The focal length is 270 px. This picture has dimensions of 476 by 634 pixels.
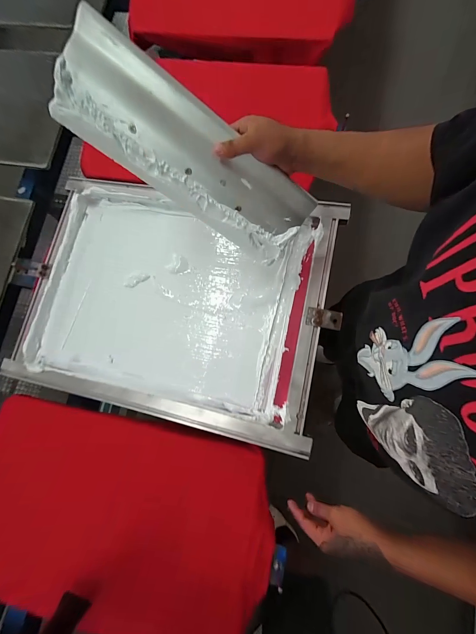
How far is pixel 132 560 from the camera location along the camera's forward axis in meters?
0.625

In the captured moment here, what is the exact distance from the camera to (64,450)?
2.744 ft

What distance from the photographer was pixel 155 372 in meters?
0.603

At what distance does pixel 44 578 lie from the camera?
0.565 meters

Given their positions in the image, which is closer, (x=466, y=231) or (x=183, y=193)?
(x=466, y=231)

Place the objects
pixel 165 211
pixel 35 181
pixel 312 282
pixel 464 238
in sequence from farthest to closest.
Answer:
pixel 35 181
pixel 165 211
pixel 312 282
pixel 464 238

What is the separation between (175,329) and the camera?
62.5 cm

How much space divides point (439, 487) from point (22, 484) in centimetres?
95.4

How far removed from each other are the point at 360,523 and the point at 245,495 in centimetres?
44.3

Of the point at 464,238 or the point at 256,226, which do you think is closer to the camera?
the point at 464,238

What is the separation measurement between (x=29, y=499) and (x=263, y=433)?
0.673 meters

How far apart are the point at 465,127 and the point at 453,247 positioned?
180mm

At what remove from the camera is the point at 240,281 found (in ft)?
2.036

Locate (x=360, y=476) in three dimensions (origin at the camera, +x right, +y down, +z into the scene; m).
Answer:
(0.529, 0.688, 1.169)

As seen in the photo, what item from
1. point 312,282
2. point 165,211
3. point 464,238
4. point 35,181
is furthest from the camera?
point 35,181

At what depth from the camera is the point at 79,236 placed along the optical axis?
683 mm

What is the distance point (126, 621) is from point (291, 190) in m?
0.873

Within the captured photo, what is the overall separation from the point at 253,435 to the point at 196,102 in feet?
1.834

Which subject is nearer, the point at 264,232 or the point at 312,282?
the point at 264,232

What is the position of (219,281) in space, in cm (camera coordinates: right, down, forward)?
(-4.4, -8.2, 62.8)

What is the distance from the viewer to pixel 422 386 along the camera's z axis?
27.8cm

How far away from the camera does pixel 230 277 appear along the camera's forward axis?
2.052 ft

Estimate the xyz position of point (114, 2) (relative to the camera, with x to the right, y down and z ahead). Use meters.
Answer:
(-0.388, -0.985, 0.862)
